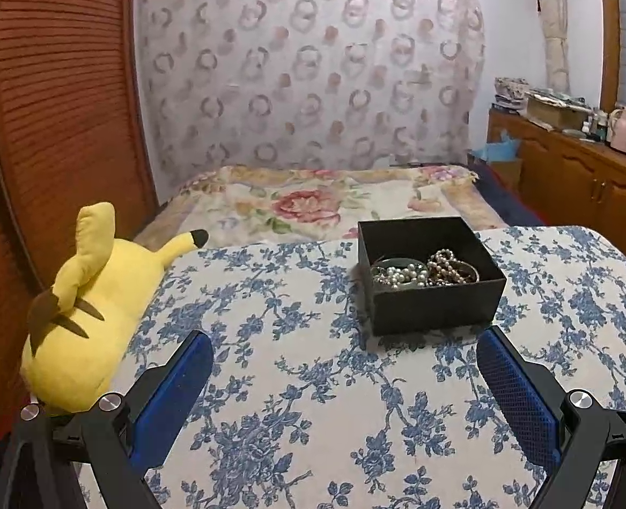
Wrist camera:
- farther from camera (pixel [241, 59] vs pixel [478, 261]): Pixel [241, 59].
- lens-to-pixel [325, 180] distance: 1.44 m.
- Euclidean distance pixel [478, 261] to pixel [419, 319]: 0.10 m.
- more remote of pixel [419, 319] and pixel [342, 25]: Pixel [342, 25].
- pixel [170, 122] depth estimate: 1.98 m.
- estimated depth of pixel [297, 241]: 1.00 m.
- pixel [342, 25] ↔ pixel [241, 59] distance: 0.68 m.
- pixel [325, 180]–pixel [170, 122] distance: 1.31 m.
